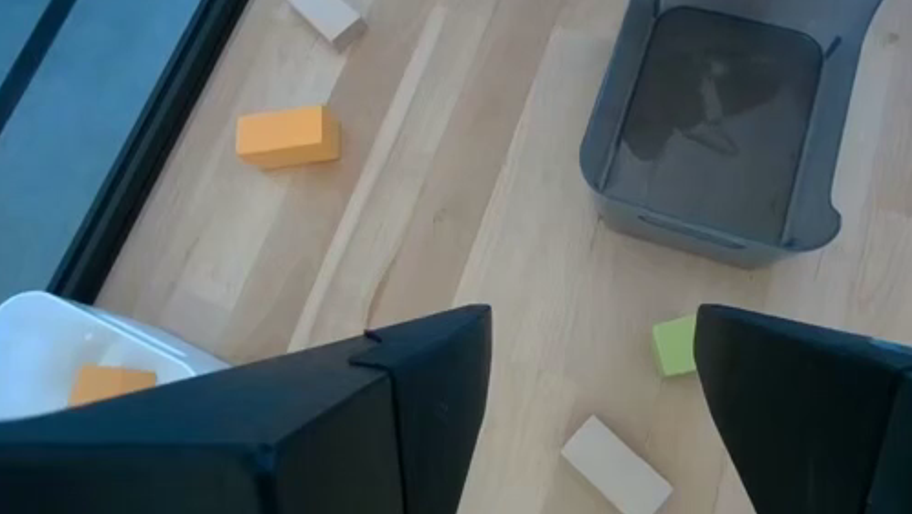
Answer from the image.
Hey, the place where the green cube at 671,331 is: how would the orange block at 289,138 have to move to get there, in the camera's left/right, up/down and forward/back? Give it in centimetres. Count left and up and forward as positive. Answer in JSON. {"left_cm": -24.6, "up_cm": -12.2, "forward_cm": -5.6}
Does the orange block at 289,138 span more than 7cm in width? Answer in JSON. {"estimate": false}
